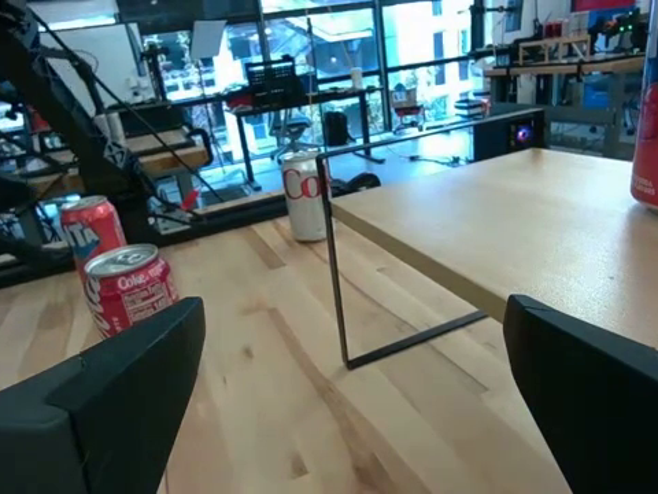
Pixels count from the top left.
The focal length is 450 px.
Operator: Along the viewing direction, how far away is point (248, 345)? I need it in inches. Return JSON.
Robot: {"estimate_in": 17.3}
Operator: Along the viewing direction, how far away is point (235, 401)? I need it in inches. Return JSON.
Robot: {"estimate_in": 14.6}
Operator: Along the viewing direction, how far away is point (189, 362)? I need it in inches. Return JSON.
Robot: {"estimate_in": 3.8}
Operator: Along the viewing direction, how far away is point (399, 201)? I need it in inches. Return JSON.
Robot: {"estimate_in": 12.2}
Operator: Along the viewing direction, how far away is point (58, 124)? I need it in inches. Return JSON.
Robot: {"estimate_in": 22.3}
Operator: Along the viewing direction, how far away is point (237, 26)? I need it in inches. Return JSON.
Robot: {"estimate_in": 148.1}
